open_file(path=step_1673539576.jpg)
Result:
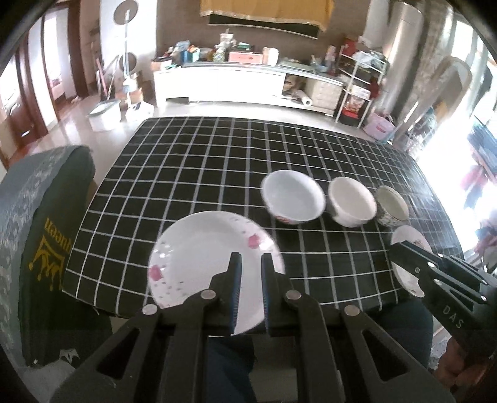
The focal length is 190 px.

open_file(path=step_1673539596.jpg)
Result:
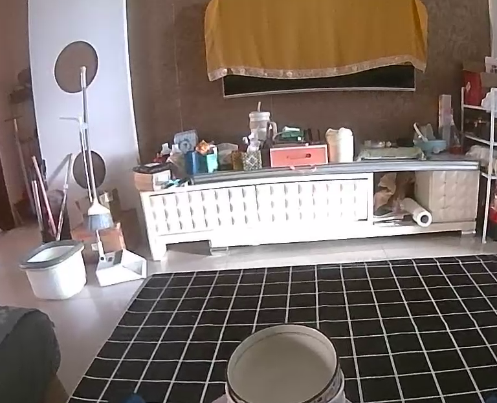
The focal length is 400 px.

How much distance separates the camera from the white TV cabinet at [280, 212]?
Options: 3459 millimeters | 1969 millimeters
1969 millimeters
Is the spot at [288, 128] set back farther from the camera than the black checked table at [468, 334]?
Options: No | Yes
Yes
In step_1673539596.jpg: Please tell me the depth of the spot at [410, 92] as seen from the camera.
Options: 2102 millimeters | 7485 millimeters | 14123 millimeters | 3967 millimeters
2102 millimeters
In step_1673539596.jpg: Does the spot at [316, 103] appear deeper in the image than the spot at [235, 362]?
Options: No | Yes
Yes
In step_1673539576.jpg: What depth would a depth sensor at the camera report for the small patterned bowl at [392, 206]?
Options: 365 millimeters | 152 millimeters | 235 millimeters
365 millimeters
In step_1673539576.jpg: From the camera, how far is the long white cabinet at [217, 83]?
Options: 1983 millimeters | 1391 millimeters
1391 millimeters
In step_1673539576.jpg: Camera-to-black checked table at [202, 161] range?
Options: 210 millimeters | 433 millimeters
433 millimeters
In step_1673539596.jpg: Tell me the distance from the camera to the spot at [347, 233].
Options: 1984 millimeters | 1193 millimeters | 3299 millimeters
1984 millimeters
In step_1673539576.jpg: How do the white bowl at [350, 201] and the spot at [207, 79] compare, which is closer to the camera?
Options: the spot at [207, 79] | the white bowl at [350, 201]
the white bowl at [350, 201]
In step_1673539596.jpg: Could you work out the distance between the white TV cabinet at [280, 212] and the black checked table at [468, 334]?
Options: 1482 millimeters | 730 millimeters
1482 millimeters
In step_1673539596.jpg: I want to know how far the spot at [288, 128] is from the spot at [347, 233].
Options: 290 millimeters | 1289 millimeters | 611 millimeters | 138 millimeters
611 millimeters
